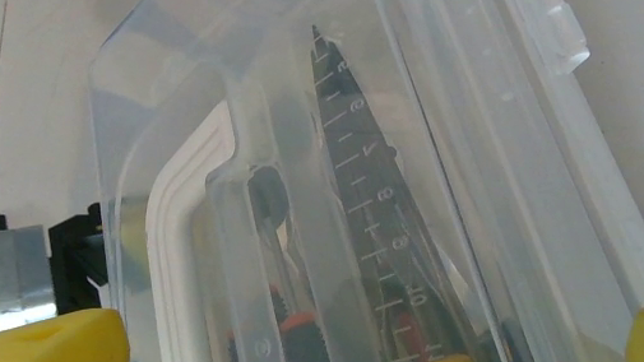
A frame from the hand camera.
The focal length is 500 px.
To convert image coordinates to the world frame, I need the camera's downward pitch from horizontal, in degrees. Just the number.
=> 47
